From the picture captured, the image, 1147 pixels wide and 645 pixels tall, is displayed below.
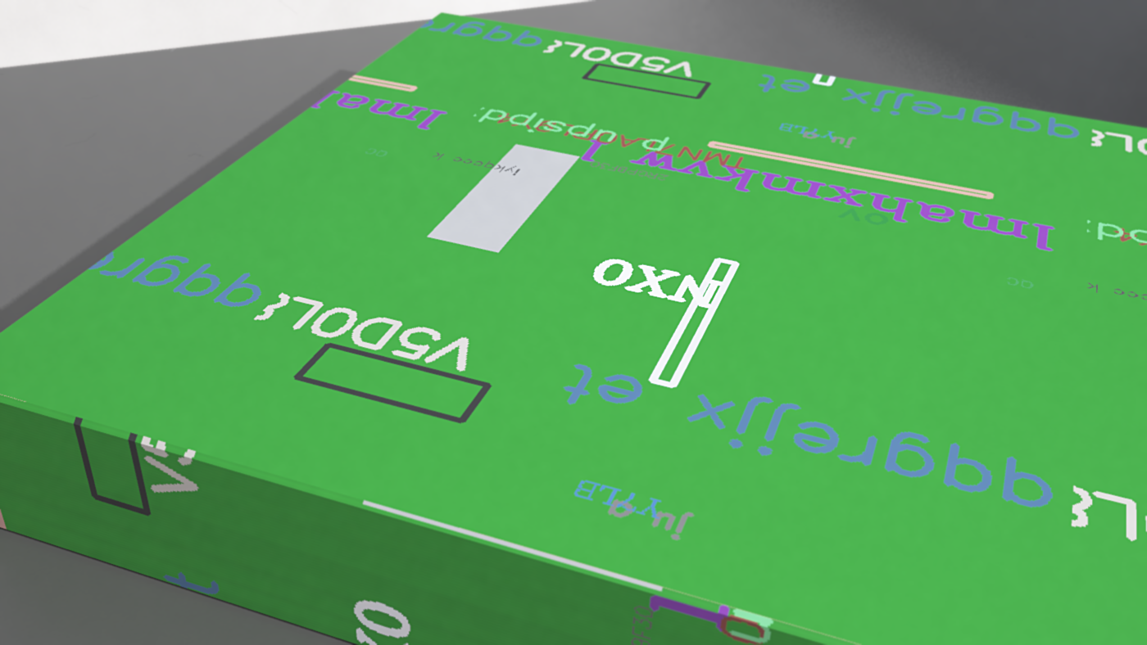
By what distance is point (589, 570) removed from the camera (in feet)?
0.526

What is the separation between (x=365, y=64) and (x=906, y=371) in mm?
230

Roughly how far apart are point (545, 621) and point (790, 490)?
0.039 m

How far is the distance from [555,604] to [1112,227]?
14.3 cm

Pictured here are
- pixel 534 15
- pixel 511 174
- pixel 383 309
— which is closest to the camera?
pixel 383 309

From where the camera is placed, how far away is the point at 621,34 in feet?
1.322

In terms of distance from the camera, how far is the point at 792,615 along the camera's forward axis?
0.507 ft

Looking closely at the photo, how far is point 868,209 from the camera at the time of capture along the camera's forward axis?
24.4 centimetres

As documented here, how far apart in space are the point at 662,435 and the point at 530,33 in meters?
0.164

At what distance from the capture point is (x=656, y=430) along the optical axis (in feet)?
0.604

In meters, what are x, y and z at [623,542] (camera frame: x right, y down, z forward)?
(0.007, 0.029, 0.164)

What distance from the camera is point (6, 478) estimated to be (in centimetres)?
19.7

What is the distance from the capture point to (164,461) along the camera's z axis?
0.180 meters

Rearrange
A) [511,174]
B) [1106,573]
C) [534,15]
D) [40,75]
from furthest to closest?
[534,15]
[40,75]
[511,174]
[1106,573]

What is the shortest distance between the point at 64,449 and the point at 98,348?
0.73 inches

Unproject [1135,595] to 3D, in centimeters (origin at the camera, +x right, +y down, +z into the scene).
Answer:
(7.3, 3.5, 15.9)

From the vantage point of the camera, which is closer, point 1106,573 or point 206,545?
point 1106,573

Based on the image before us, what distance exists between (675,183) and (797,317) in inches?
2.02

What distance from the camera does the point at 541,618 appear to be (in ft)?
0.552

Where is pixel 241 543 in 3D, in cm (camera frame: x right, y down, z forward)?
(-5.0, 3.3, 18.4)

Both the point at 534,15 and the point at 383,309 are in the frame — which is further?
the point at 534,15

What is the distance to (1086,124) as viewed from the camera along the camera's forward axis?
28.1 centimetres
